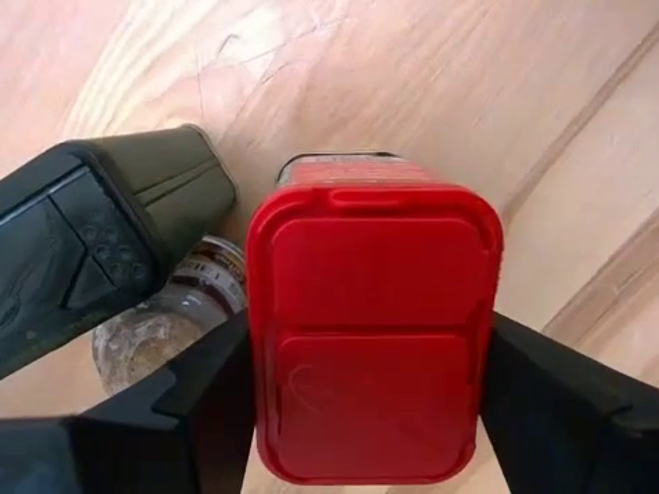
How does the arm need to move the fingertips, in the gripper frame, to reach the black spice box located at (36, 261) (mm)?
left by 59 millimetres, up by 27 millimetres and back by 24 millimetres
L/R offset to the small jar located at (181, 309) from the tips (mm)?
left by 44 millimetres
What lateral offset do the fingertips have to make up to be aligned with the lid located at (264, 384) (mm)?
left by 20 millimetres
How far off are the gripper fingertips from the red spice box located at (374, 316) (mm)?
30 millimetres
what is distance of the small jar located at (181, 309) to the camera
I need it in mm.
112 millimetres
